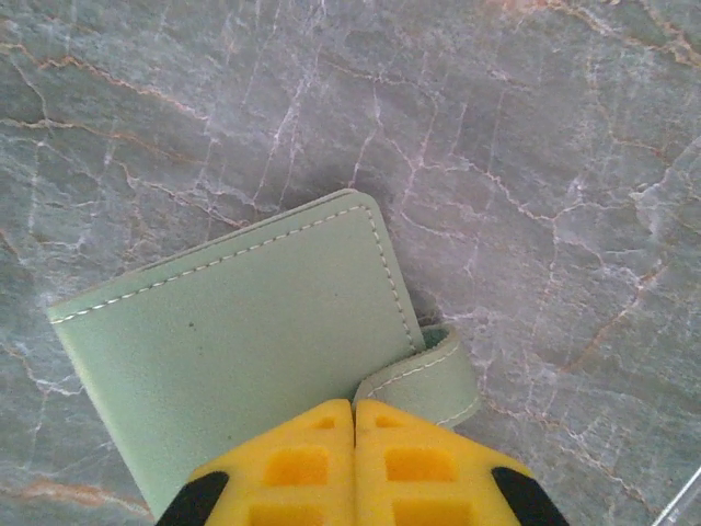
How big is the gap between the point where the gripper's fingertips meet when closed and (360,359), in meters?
0.01

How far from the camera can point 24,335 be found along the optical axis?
112 millimetres

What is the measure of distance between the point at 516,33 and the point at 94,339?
0.401 ft

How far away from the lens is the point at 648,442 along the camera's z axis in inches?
4.92

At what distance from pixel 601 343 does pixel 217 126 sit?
0.12 m

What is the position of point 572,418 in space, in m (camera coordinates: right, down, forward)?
(0.063, 0.046, 0.123)

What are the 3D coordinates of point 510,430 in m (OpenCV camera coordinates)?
(0.045, 0.049, 0.122)

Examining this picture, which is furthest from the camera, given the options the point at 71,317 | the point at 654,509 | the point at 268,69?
the point at 654,509

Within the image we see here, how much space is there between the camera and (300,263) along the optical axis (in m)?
0.10

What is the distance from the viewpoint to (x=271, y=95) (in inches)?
4.25

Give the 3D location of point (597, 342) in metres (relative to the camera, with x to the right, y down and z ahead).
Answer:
(0.069, 0.024, 0.120)

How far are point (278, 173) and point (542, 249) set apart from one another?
7.4 centimetres

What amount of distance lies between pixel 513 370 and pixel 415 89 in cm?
8.1

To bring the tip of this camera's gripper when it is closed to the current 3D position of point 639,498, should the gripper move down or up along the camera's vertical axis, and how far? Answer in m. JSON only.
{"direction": "down", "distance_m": 0.036}

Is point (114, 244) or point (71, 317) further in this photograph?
point (114, 244)

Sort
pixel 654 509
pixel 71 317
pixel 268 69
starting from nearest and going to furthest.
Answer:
pixel 71 317 < pixel 268 69 < pixel 654 509

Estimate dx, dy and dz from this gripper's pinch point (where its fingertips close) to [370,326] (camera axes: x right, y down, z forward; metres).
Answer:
(0.003, -0.019, 0.008)

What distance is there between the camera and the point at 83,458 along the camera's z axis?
4.59 inches

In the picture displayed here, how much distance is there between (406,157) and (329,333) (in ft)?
0.16

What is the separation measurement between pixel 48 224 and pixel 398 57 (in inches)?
3.89

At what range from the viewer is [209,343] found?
0.09 m

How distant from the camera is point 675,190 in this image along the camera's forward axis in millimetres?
116

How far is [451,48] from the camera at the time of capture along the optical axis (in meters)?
0.11

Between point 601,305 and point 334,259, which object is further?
point 601,305

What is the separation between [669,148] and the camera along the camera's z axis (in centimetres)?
11.5

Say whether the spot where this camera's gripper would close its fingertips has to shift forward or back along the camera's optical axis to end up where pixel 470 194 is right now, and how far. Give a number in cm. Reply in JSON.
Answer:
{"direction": "forward", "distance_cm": 2.0}

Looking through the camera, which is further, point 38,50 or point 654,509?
point 654,509
